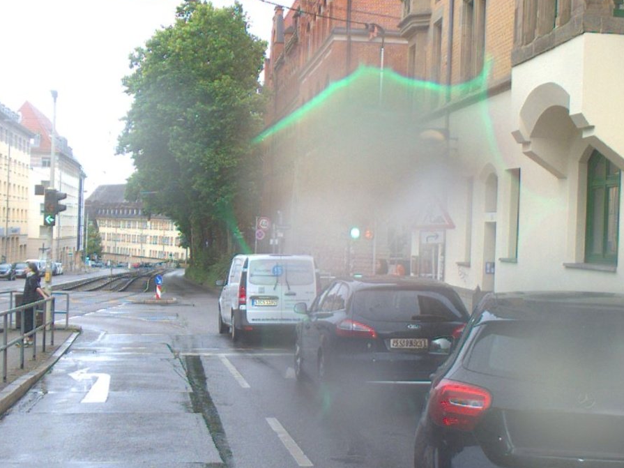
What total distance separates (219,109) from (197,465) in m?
67.8

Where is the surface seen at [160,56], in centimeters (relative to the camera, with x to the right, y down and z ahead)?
(-1072, -1190, 7948)

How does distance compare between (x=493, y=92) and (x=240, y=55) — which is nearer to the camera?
(x=493, y=92)

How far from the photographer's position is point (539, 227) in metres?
21.1

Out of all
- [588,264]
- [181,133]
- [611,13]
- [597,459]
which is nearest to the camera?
[597,459]

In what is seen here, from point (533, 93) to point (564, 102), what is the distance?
48.3 inches

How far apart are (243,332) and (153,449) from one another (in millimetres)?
13855

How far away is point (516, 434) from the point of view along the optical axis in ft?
18.3

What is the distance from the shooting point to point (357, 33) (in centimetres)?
5353

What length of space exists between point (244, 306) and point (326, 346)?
36.3 feet

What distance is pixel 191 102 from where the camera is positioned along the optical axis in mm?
78417

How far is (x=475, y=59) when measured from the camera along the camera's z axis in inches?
1026

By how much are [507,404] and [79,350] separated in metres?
16.9

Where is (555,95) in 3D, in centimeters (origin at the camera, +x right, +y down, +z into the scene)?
(382, -207, 1795)

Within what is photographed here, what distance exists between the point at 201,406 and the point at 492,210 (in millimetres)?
13543

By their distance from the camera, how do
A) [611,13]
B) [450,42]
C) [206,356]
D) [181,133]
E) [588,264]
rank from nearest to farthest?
[611,13] → [588,264] → [206,356] → [450,42] → [181,133]

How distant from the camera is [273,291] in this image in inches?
923

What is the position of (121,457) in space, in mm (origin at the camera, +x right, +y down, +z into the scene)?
(-1580, 1769, 9257)

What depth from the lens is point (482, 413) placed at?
5.67 metres

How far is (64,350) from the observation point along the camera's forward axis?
2098 centimetres

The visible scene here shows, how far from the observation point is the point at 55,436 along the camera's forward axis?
10.3m

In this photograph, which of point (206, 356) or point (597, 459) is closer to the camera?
point (597, 459)

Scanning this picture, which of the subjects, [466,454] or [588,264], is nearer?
[466,454]
